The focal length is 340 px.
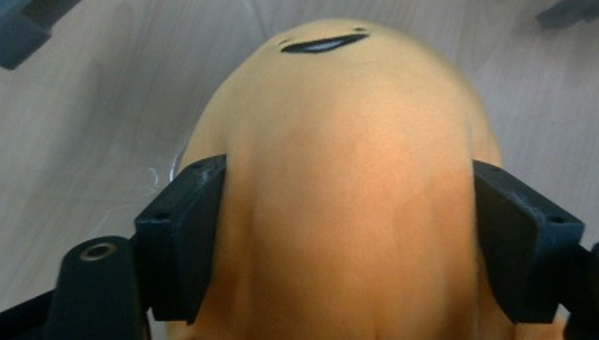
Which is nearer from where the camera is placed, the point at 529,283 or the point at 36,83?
the point at 529,283

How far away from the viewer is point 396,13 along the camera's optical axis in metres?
0.204

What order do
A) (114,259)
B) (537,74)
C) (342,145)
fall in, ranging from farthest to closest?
1. (537,74)
2. (342,145)
3. (114,259)

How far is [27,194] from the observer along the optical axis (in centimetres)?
20.7

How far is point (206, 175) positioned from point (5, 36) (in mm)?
95

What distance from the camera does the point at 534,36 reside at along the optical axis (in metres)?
0.195

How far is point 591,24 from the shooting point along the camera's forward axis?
19.3 centimetres

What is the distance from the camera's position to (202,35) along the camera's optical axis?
21.2 cm

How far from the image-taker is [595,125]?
0.609 feet

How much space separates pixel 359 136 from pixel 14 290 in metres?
0.228

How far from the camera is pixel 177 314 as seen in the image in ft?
0.244

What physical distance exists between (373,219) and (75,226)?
0.194 meters

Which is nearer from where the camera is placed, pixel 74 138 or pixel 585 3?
pixel 585 3

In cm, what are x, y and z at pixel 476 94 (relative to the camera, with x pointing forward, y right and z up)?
(18.9, 10.1, 4.3)

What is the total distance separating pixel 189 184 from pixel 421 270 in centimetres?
6.1

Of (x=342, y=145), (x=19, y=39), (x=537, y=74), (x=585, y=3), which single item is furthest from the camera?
(x=537, y=74)

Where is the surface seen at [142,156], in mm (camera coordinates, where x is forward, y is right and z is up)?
(205, -94, 8)

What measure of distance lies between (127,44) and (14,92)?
7.8cm

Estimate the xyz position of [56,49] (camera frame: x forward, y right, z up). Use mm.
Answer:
(219, -156, 78)

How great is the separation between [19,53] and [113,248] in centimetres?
10.2

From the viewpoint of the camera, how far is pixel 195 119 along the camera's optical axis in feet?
0.673

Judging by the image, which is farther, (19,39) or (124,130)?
(124,130)

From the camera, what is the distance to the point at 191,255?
0.255 ft
